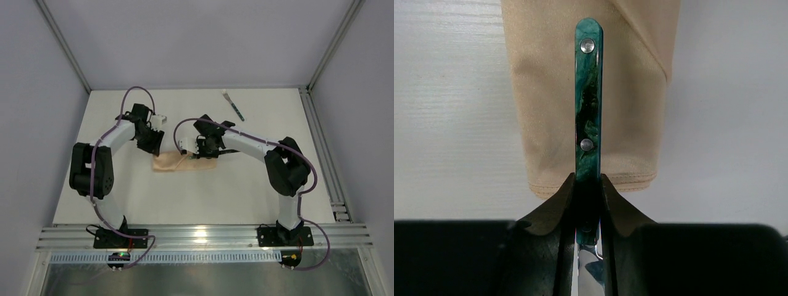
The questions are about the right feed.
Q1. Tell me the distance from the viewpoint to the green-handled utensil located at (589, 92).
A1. 10.7 cm.

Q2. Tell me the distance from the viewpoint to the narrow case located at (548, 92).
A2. 14.3 cm.

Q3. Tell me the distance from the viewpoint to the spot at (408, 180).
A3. 17.1 cm.

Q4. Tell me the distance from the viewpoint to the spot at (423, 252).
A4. 3.1 cm.

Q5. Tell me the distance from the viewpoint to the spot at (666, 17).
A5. 13.6 cm.

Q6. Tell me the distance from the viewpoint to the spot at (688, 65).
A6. 16.4 cm.

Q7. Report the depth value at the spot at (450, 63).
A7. 13.8 cm.

